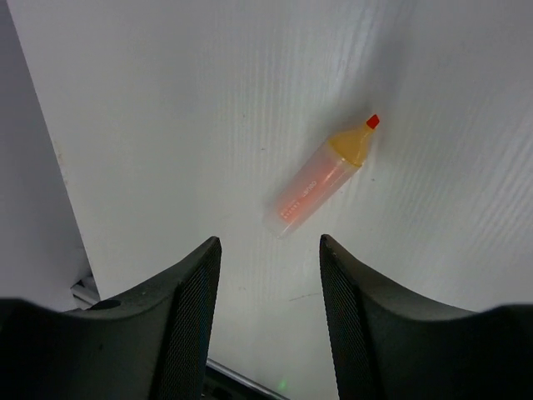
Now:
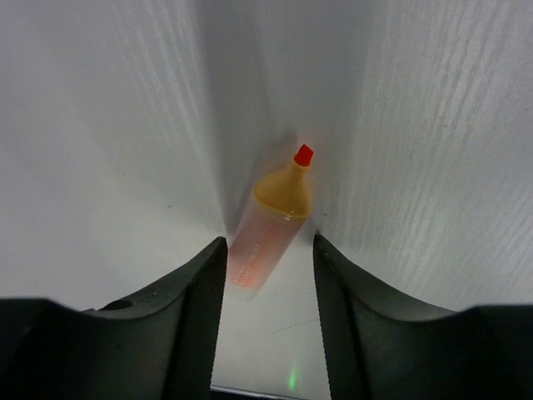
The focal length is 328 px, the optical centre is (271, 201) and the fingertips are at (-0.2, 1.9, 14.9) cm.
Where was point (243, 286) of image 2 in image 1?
[285, 220]
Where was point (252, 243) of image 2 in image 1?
[310, 180]
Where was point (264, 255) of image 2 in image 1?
[315, 193]
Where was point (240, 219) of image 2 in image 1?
[309, 157]
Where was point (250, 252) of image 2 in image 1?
[305, 187]
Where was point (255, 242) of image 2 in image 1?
[313, 179]
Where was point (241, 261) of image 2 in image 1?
[294, 195]
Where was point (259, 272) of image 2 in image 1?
[304, 209]
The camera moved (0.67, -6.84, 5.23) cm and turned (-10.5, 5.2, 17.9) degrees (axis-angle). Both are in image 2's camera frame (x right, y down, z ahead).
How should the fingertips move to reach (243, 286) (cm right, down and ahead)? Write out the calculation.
Match in image 1: (285, 220)
Lens distortion: small
Corrected for the turn = (285, 220) rotated by (10.5, -5.2, -17.9) degrees = (251, 160)
Shift in y = 160 - 286 = -126 px
Pixels from centre = 160 - 201 = -41 px
Depth = (focal length * move down - pixels from centre * move ahead) / shift = (328 * (-6.84) - (-41) * 5.23) / (-126) = (-2243.52 - (-214.43)) / (-126) = -2029.09 / (-126) = 16.1 cm
Right of the camera = (x - centre x) * depth / focal length = (243 - 271) * 16.1 / 328 = -1.4 cm
Down from the camera = (y - centre y) * depth / focal length = (286 - 201) * 16.1 / 328 = 4.2 cm
Offset = (right, down, depth) - fingertips = (-1.4, 4.2, 16.1) - (-0.2, 1.9, 14.9) = (-1.2, 2.3, 1.2) cm
Between the fingers? no
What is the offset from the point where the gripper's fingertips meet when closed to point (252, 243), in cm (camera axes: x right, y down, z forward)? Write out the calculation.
Match in image 1: (310, 180)
Lens distortion: small
Corrected for the turn = (310, 180) rotated by (10.5, -5.2, -17.9) degrees = (263, 113)
Shift in y = 113 - 243 = -130 px
Pixels from centre = 113 - 201 = -88 px
Depth = (focal length * move down - pixels from centre * move ahead) / shift = (328 * (-6.84) - (-88) * 5.23) / (-130) = (-2243.52 - (-460.24)) / (-130) = -1783.28 / (-130) = 13.7 cm
Right of the camera = (x - centre x) * depth / focal length = (252 - 271) * 13.7 / 328 = -0.8 cm
Down from the camera = (y - centre y) * depth / focal length = (243 - 201) * 13.7 / 328 = 1.8 cm
Offset = (right, down, depth) - fingertips = (-0.8, 1.8, 13.7) - (-0.2, 1.9, 14.9) = (-0.6, -0.1, -1.2) cm
Between the fingers? maybe
